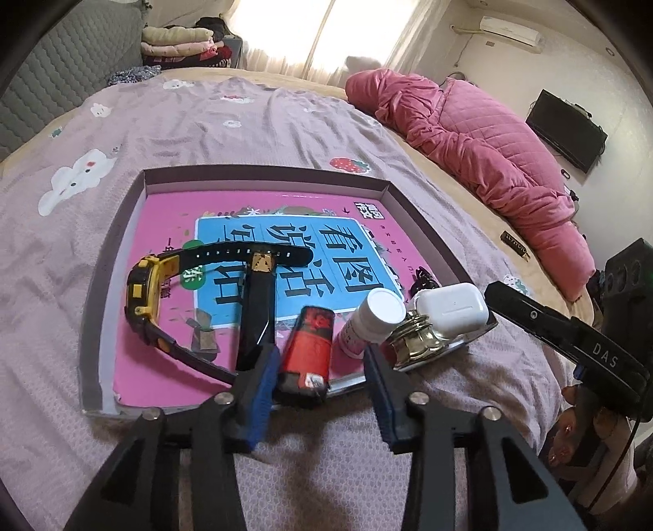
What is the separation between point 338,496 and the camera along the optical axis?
0.362 ft

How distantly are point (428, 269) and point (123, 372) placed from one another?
28.1cm

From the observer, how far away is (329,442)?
132 millimetres

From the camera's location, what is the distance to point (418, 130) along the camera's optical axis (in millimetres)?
671

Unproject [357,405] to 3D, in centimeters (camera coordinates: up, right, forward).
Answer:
(-7.9, 2.2, 15.2)

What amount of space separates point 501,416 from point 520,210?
29.42 inches

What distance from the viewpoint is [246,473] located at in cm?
10.6

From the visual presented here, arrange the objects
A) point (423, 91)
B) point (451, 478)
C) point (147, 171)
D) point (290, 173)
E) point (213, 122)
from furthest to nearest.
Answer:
point (423, 91), point (213, 122), point (290, 173), point (147, 171), point (451, 478)

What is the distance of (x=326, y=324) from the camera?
141 millimetres

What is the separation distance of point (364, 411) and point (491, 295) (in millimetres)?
117

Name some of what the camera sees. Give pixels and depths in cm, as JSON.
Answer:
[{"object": "yellow-and-black watch", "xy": [143, 286], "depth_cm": 10.3}, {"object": "shallow tray", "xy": [265, 173], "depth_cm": 24.5}, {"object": "pink book", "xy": [163, 228], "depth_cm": 18.2}, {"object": "red lighter-like case", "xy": [310, 339], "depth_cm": 12.7}, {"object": "small black clip", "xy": [425, 282], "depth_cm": 22.9}, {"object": "small dark box", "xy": [515, 245], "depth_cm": 44.8}]

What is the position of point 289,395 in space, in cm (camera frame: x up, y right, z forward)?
(-4.7, -1.5, 10.0)

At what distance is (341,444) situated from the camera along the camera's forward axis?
13.4 centimetres

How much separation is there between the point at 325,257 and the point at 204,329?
118 millimetres

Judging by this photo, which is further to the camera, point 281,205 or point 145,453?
point 281,205

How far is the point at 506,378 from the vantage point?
7.71 inches

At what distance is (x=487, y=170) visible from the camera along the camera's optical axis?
0.57m

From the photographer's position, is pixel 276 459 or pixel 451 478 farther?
pixel 276 459
